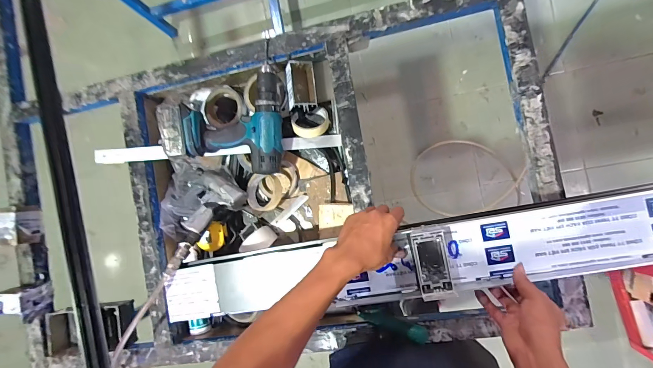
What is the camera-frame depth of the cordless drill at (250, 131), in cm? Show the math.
Edge pixels: (156, 117), (282, 117)
Actual span parallel to the image plane ≈ 26.5 cm
Apparent span = 282 - 156 = 126 px
Focal length ≈ 320 px
Depth = focal length * actual span / apparent span = 320 * 26.5 / 126 = 67.3 cm
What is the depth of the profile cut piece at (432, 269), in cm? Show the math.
Edge pixels: (427, 230), (438, 299)
Actual span parallel to the image plane ≈ 11.7 cm
Apparent span = sqrt((438 - 427)^2 + (299 - 230)^2) = 70 px
Depth = focal length * actual span / apparent span = 320 * 11.7 / 70 = 53.5 cm
